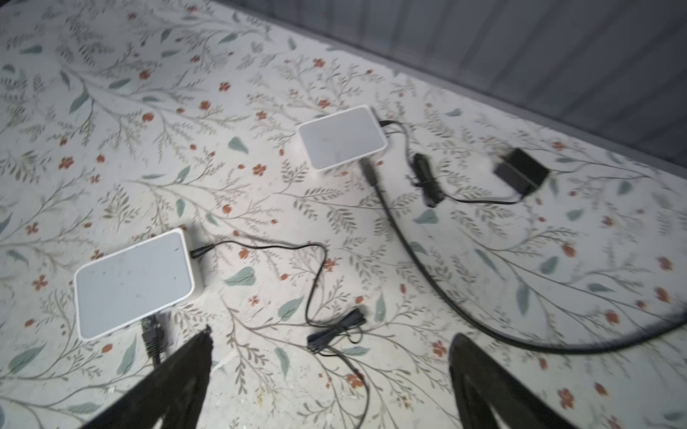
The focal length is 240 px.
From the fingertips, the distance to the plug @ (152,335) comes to 22 centimeters.
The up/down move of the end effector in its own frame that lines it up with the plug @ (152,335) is 12 centimeters down.
